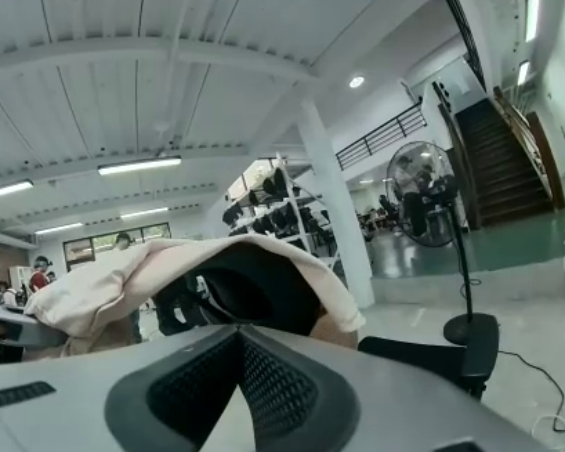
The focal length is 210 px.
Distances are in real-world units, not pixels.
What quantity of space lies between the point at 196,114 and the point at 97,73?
1.321 meters

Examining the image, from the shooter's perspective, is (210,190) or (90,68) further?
(210,190)

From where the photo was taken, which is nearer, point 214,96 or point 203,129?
point 214,96

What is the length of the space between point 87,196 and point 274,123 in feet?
13.045

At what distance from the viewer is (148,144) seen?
2585mm

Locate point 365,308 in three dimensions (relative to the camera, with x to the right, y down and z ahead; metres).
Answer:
(0.987, 0.959, 2.341)

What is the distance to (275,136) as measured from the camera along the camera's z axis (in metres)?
3.147

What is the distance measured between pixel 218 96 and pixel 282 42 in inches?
38.46

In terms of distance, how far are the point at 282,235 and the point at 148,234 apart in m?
3.301

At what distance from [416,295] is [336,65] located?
2.651 m

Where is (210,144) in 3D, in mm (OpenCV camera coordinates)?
(-1196, -1406, 3273)

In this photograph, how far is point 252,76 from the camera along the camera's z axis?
81.96 inches

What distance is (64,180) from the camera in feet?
7.491

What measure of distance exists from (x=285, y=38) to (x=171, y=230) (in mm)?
4174

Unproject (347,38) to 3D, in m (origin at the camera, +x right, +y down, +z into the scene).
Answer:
(0.755, -1.931, 1.735)

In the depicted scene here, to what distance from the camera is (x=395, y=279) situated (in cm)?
227.8

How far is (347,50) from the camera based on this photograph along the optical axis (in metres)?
1.796

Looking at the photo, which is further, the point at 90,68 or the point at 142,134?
the point at 142,134

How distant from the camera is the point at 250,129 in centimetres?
324.3

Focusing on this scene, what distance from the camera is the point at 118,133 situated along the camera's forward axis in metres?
2.064

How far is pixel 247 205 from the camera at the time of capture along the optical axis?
311.7 centimetres

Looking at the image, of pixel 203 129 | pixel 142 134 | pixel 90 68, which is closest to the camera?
pixel 90 68

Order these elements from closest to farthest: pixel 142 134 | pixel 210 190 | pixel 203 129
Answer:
pixel 142 134
pixel 203 129
pixel 210 190
